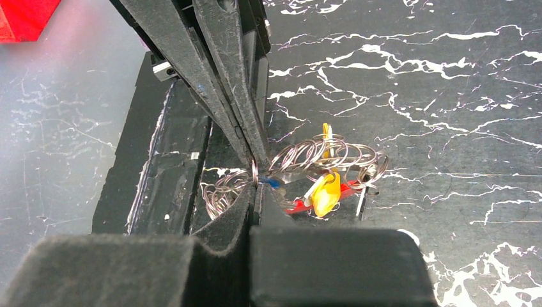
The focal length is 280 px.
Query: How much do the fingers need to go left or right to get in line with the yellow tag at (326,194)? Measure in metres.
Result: Right by 0.043 m
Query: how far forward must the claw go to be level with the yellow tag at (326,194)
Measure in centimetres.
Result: Roughly 1.1 cm
